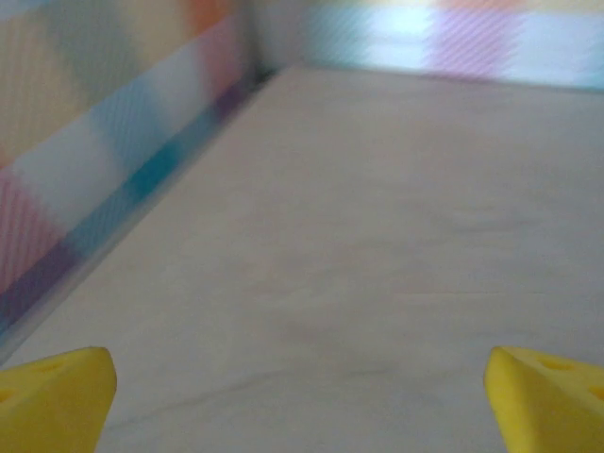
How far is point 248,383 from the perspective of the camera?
23.4 cm

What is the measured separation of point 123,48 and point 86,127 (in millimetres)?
92

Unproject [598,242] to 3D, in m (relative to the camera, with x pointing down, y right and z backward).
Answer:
(0.011, 0.232, -0.281)

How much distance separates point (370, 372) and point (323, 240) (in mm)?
115

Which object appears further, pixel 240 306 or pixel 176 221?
pixel 176 221

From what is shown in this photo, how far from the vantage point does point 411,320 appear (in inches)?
9.97

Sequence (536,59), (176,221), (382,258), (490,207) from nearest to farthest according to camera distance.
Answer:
(382,258)
(490,207)
(176,221)
(536,59)

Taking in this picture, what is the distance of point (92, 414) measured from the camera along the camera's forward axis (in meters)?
0.091

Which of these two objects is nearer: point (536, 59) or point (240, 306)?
point (240, 306)

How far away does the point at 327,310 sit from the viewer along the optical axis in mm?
265

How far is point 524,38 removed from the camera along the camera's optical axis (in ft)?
1.390

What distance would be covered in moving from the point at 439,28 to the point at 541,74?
0.436 ft

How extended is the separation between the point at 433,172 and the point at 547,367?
298mm

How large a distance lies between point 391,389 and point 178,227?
0.731ft

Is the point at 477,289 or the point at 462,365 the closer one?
the point at 462,365

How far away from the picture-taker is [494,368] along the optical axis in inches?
3.67

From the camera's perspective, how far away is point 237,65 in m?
0.566

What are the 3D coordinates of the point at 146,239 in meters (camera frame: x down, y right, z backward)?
(0.010, -0.135, -0.332)

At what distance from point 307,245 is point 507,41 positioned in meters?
0.357

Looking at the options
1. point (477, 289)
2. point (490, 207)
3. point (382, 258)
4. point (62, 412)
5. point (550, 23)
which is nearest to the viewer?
point (62, 412)

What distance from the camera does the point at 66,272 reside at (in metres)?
0.369

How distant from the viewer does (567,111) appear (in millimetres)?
402

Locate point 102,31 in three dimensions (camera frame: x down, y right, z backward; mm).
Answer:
(-189, -187, -353)
